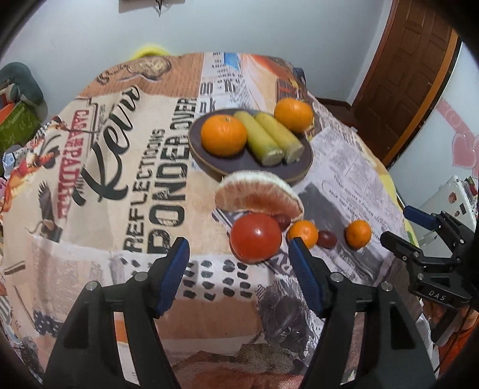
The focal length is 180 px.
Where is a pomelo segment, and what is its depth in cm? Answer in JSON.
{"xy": [259, 196], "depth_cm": 19.5}
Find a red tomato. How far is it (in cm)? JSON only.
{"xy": [256, 238], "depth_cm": 15.5}
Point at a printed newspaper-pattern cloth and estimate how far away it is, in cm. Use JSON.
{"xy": [120, 179], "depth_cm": 20.7}
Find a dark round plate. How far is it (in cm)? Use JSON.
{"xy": [239, 163], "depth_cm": 24.8}
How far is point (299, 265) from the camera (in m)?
0.093
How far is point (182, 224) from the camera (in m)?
0.190
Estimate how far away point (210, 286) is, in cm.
15.7
